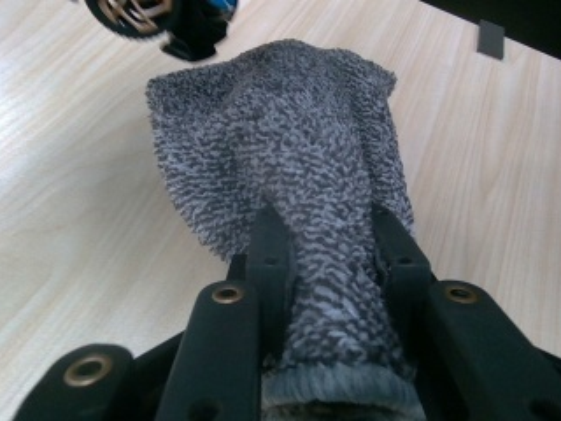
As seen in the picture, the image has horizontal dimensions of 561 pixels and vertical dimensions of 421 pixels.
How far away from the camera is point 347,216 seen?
0.090 m

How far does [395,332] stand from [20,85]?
0.220m

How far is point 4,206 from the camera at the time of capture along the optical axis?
164mm

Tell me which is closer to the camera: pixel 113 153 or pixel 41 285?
pixel 41 285

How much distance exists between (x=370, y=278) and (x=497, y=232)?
154 mm

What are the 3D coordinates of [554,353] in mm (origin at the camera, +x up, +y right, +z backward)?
(-66, 126, -171)

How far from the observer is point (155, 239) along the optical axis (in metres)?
0.168

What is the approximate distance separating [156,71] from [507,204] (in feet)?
0.706

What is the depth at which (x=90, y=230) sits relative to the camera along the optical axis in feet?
0.541

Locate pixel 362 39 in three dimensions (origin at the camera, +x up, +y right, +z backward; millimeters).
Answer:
(123, 59, -272)

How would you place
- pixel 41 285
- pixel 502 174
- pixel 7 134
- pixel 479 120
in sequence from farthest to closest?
pixel 479 120
pixel 502 174
pixel 7 134
pixel 41 285

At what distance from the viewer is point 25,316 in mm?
143

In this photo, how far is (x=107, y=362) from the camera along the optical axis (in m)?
0.059

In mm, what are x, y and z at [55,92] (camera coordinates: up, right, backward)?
(62, -118, -201)

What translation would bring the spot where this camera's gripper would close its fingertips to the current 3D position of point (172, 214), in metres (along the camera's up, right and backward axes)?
(0.006, -0.061, -0.062)

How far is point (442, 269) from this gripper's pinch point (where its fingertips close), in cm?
10.1

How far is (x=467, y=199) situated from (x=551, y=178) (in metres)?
0.068

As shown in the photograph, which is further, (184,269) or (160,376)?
(184,269)

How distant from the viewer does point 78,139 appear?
188mm

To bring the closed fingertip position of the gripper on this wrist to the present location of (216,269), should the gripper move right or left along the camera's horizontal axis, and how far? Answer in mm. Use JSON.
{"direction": "left", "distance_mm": 39}

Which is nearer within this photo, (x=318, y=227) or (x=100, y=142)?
(x=318, y=227)

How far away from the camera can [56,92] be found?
0.201 metres

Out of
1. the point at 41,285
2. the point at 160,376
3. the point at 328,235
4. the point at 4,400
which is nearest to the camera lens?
the point at 160,376

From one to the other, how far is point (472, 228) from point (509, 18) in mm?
265

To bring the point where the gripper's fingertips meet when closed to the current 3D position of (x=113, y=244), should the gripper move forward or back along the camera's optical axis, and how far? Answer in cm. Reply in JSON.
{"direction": "forward", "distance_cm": 5.0}

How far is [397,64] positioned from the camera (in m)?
0.264
